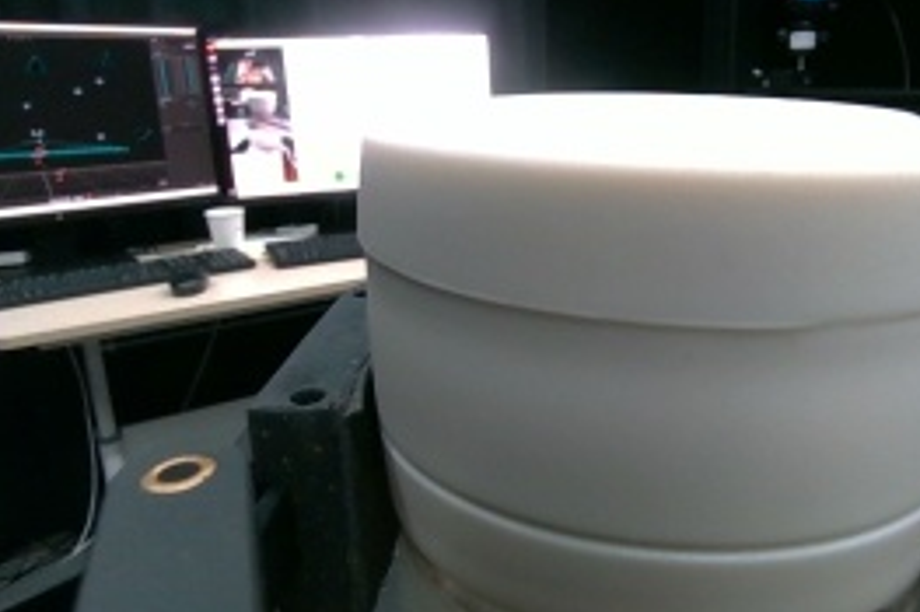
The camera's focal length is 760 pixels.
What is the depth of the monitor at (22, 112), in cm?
140.0
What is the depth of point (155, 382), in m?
1.483
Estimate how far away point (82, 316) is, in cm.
113.0
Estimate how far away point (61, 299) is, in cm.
121.6
